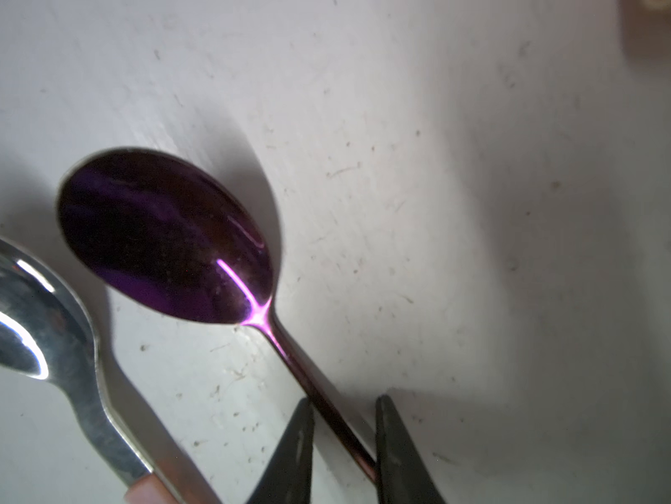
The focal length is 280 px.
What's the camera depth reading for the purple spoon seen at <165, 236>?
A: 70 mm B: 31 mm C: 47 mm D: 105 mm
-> A
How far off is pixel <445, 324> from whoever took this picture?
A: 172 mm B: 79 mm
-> B
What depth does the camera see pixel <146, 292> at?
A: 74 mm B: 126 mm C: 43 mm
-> A
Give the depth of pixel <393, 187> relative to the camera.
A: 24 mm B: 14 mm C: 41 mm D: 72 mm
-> D
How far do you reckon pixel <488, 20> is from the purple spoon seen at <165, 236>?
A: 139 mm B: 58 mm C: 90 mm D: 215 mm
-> C
